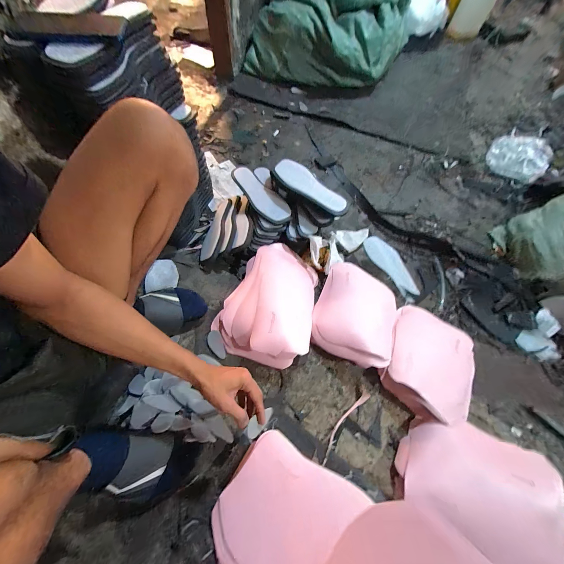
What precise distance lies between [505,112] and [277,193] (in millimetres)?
1250

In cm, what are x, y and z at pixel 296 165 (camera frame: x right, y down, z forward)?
(4.4, -34.9, 73.0)

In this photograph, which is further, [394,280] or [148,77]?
[394,280]

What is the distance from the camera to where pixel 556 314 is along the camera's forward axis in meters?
0.678

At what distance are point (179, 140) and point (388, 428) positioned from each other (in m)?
0.660

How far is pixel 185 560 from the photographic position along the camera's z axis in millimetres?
405

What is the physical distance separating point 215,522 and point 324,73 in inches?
62.07

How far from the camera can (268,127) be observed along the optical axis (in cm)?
105.0

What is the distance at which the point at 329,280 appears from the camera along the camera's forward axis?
2.298ft

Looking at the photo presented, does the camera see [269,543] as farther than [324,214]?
No

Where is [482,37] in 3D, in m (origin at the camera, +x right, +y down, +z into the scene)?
(1.170, -1.425, 1.420)

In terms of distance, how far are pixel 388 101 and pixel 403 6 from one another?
34.2cm

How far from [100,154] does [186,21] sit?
2081 millimetres

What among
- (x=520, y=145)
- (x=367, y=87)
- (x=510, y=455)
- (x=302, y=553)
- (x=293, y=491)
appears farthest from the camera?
(x=367, y=87)

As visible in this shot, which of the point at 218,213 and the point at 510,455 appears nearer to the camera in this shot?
the point at 510,455

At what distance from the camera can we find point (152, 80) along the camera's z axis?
0.462 m

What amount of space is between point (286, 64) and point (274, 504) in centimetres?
160.8

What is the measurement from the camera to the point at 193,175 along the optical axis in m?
0.376

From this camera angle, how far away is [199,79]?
1.176 m

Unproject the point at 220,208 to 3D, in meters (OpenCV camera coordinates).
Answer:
(-0.209, -0.248, 0.824)

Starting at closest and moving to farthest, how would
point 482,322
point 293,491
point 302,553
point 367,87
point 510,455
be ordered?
point 302,553 → point 293,491 → point 510,455 → point 482,322 → point 367,87

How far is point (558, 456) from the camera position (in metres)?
0.501

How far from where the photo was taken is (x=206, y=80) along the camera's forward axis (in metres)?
1.172
